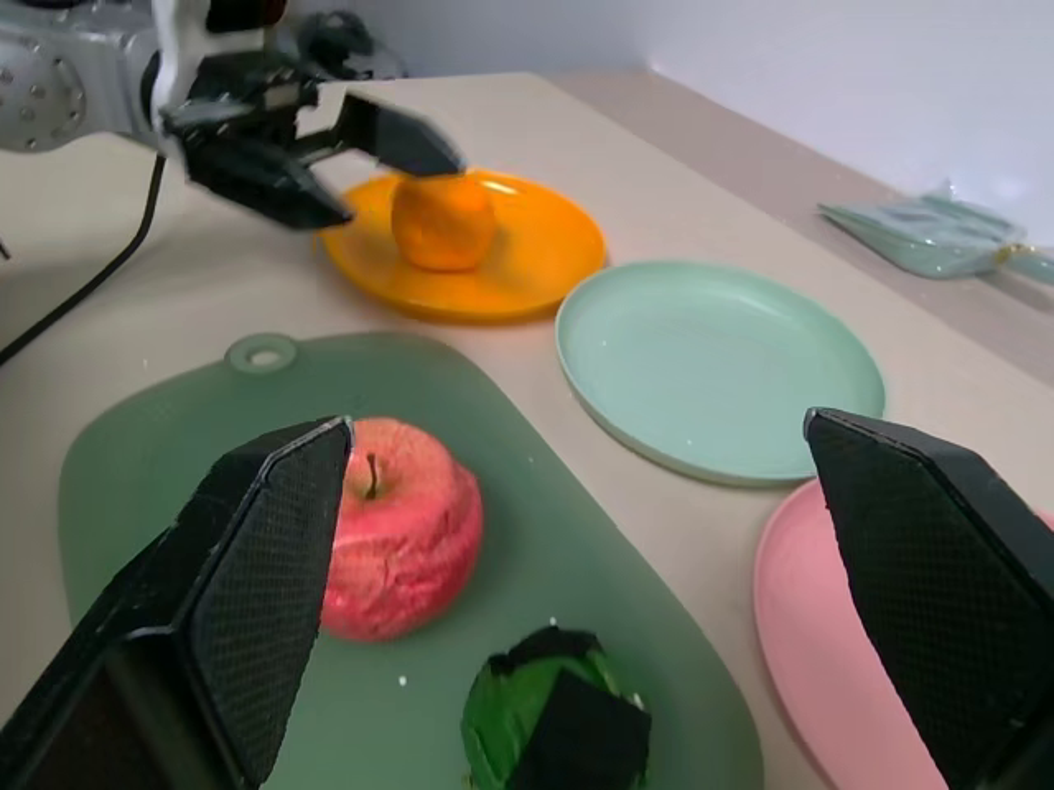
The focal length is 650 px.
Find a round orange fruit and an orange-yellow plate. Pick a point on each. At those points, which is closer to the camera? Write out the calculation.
Round orange fruit: pixel (445, 221), depth ≈ 42.1 cm
Orange-yellow plate: pixel (545, 247), depth ≈ 48.5 cm
Depths: 42.1 < 48.5
Closer: round orange fruit
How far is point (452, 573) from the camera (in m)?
0.228
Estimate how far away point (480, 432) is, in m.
0.348
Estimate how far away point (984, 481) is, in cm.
7.0
